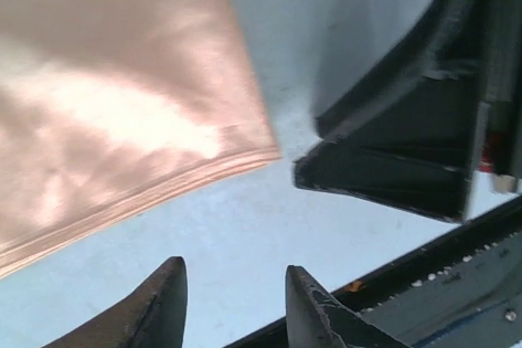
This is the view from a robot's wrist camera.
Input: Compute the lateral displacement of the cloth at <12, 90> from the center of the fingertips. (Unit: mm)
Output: left: 102
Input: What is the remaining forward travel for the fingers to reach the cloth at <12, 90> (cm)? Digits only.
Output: 10.4
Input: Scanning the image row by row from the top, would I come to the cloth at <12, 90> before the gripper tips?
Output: yes
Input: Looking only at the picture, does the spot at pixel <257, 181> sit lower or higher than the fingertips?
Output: higher
